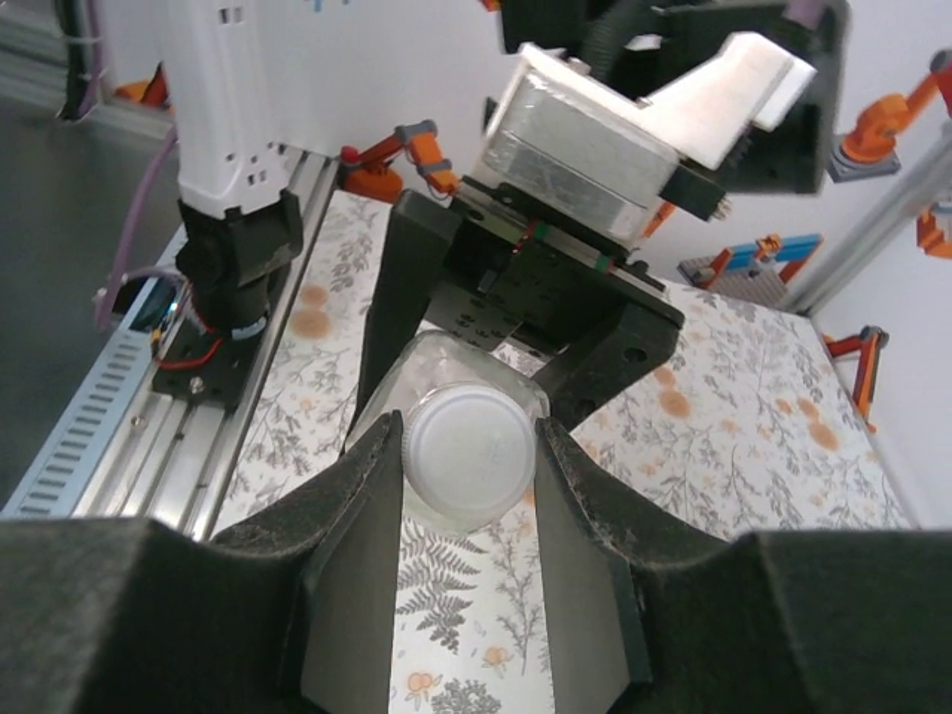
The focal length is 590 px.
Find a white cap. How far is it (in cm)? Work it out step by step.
Pixel: (470, 438)
Edges: (421, 404), (518, 500)
Apparent span = √((518 - 421)² + (500 - 404)²) = 136 px
Real span ≈ 3.3 cm
Distance from the camera = focal length · real span / apparent span = 590 · 3.3 / 136 = 14.3 cm
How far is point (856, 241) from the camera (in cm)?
83.3
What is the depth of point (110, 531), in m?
0.04
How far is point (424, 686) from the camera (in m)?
0.40
